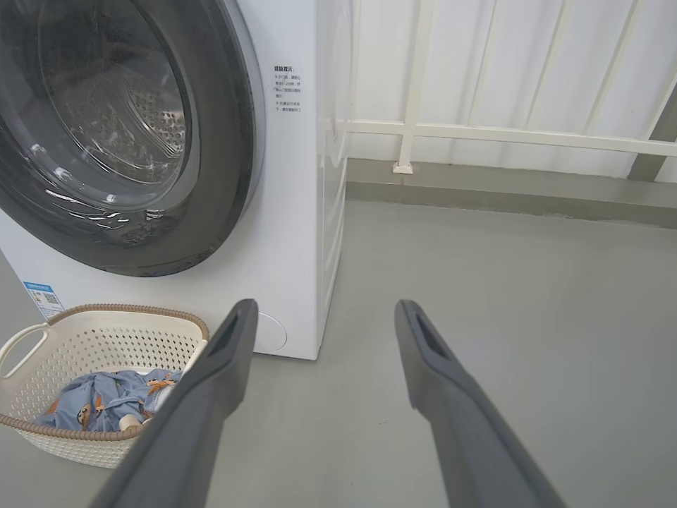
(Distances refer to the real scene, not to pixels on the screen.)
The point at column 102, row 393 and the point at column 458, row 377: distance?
24.3 inches.
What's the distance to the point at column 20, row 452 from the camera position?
18.9 inches.
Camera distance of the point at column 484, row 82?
44.0 inches.
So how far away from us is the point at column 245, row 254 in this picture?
19.9 inches.
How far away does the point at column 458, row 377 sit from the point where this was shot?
3.1 inches.
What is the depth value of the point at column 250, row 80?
13.8 inches.
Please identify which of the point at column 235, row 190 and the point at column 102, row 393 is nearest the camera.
The point at column 235, row 190.
